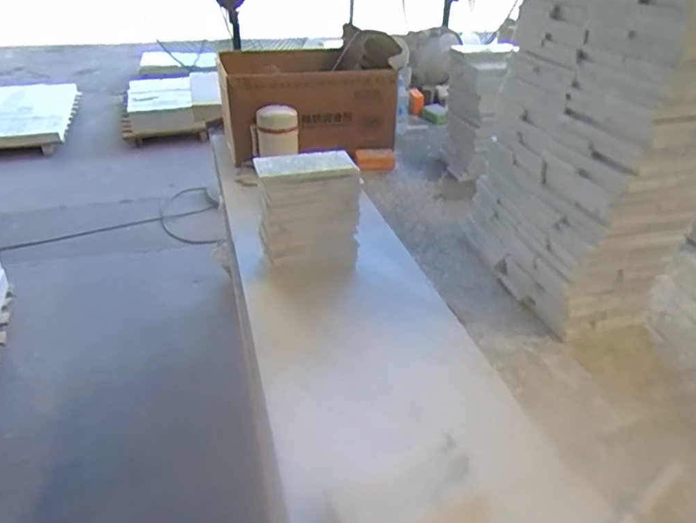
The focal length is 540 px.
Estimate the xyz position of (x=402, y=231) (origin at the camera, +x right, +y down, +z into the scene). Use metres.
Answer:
(0.109, -0.059, 1.075)

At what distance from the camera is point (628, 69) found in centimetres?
64.6

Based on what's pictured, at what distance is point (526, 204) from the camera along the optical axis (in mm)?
859

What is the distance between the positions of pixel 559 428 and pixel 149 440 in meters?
1.372

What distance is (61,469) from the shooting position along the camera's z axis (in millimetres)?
1557

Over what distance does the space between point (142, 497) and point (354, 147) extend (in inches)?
43.19

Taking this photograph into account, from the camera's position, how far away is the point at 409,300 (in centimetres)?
86.4

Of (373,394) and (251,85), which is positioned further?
(251,85)

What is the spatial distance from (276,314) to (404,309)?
20.2 centimetres

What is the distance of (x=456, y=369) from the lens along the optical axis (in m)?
0.734

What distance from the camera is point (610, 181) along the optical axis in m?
0.692

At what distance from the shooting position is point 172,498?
1478 millimetres

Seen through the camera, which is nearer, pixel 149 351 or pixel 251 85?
pixel 251 85

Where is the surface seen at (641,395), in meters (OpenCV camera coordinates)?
(0.387, 0.176, 0.718)

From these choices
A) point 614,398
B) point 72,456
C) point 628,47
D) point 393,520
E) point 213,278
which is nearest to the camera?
point 393,520

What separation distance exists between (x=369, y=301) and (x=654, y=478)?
446 mm

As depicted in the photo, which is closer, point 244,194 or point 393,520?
point 393,520

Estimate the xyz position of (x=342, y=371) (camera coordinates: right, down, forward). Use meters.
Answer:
(-0.007, 0.151, 0.750)

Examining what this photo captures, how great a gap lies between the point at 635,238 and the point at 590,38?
0.877ft

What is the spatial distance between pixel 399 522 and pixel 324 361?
0.285m

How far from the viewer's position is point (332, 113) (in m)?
1.296

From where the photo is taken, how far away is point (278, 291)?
912 mm

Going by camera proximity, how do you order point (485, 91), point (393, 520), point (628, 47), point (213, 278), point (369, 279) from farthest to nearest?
point (213, 278) > point (485, 91) > point (369, 279) > point (628, 47) > point (393, 520)
